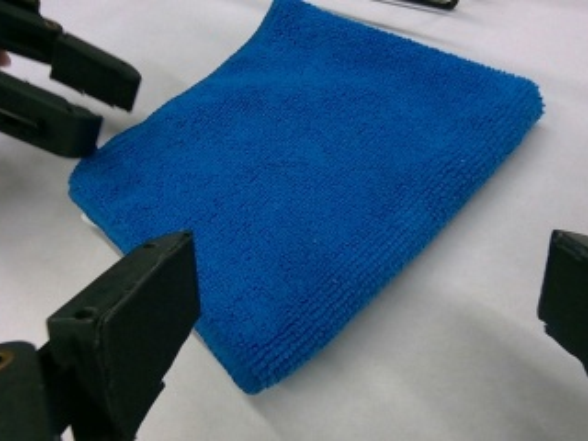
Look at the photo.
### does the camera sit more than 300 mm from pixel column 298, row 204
no

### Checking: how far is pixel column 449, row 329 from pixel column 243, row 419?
72 mm

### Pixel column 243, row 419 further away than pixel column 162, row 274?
yes

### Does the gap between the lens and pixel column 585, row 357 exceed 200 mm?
no

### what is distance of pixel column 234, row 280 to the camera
144 mm

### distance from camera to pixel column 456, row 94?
162 mm

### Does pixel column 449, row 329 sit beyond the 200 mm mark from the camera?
no

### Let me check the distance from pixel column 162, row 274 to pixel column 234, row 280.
66 mm

